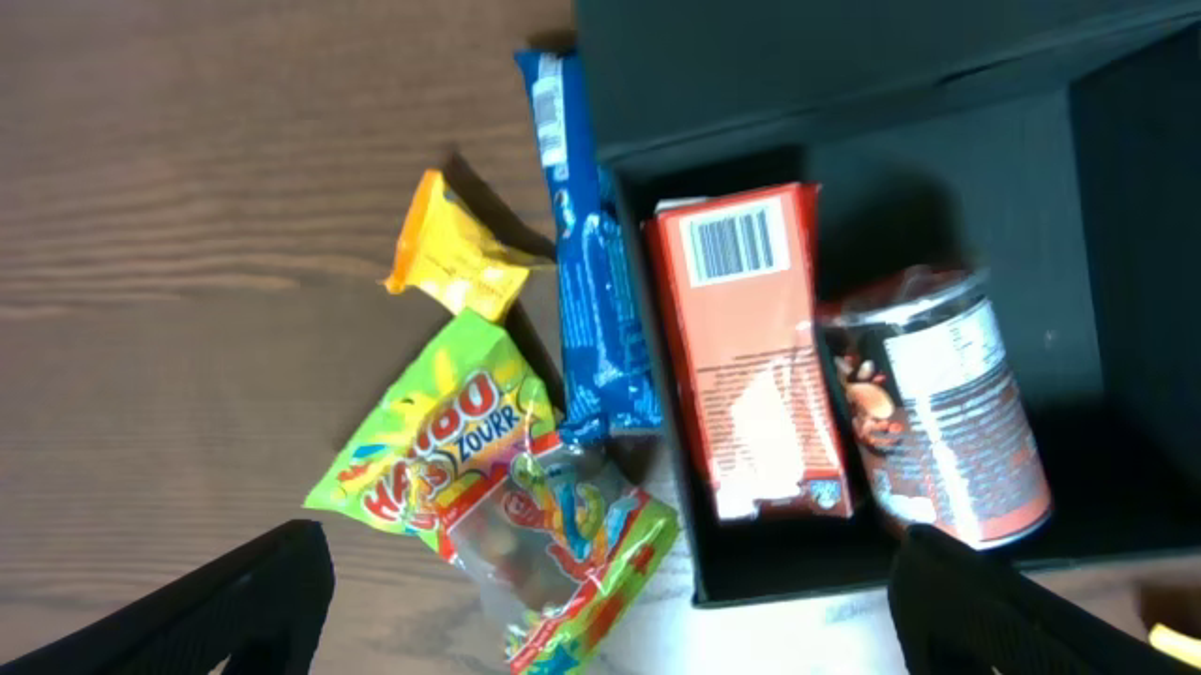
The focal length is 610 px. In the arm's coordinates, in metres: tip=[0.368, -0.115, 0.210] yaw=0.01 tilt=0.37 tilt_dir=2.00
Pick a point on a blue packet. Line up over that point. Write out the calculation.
Blue packet: at (607, 359)
Where the gripper would land: (659, 383)
Error right in the picture ≈ -0.026 m
Error up in the picture ≈ 0.002 m
Picture right, in the arm's axes = (cos(yaw), sin(yaw)) = (cos(0.01), sin(0.01)) = (1.000, 0.010)
Picture up, in the arm's axes = (-sin(yaw), cos(yaw)) = (-0.010, 1.000)
Move = error right · picture right + error up · picture up = -0.026 · (1.000, 0.010) + 0.002 · (-0.010, 1.000) = (-0.026, 0.002) m
New position = tip + move = (0.368, -0.115) + (-0.026, 0.002) = (0.342, -0.113) m
Length of the move = √((-0.026)² + 0.002²) = 0.026 m
Lined up to begin with (within 0.02 m)? 0.026 ≥ 0.02, so no
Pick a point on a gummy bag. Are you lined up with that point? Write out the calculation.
Gummy bag: at (464, 411)
Where the gripper would land: (659, 383)
Error right in the picture ≈ -0.099 m
Error up in the picture ≈ -0.028 m
Picture right, in the arm's axes = (cos(yaw), sin(yaw)) = (cos(0.01), sin(0.01)) = (1.000, 0.010)
Picture up, in the arm's axes = (-sin(yaw), cos(yaw)) = (-0.010, 1.000)
Move = error right · picture right + error up · picture up = -0.099 · (1.000, 0.010) + (-0.028) · (-0.010, 1.000) = (-0.099, -0.029) m
New position = tip + move = (0.368, -0.115) + (-0.099, -0.029) = (0.269, -0.144) m
Length of the move = √((-0.099)² + (-0.029)²) = 0.103 m
Lined up (within 0.02 m)? 0.103 ≥ 0.02, so no
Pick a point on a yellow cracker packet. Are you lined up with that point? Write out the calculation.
Yellow cracker packet: at (456, 263)
Where the gripper would land: (659, 383)
Error right in the picture ≈ -0.098 m
Error up in the picture ≈ 0.045 m
Picture right, in the arm's axes = (cos(yaw), sin(yaw)) = (cos(0.01), sin(0.01)) = (1.000, 0.010)
Picture up, in the arm's axes = (-sin(yaw), cos(yaw)) = (-0.010, 1.000)
Move = error right · picture right + error up · picture up = -0.098 · (1.000, 0.010) + 0.045 · (-0.010, 1.000) = (-0.098, 0.044) m
New position = tip + move = (0.368, -0.115) + (-0.098, 0.044) = (0.270, -0.071) m
Length of the move = √((-0.098)² + 0.044²) = 0.107 m
Lined up (within 0.02 m)? 0.107 ≥ 0.02, so no
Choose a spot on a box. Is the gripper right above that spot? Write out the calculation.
Box: at (995, 141)
Where the gripper would land: (659, 383)
Error right in the picture ≈ 0.143 m
Error up in the picture ≈ 0.102 m
Picture right, in the arm's axes = (cos(yaw), sin(yaw)) = (cos(0.01), sin(0.01)) = (1.000, 0.010)
Picture up, in the arm's axes = (-sin(yaw), cos(yaw)) = (-0.010, 1.000)
Move = error right · picture right + error up · picture up = 0.143 · (1.000, 0.010) + 0.102 · (-0.010, 1.000) = (0.142, 0.103) m
New position = tip + move = (0.368, -0.115) + (0.142, 0.103) = (0.510, -0.012) m
Length of the move = √(0.142² + 0.103²) = 0.175 m
Lined up (within 0.02 m)? 0.175 ≥ 0.02, so no
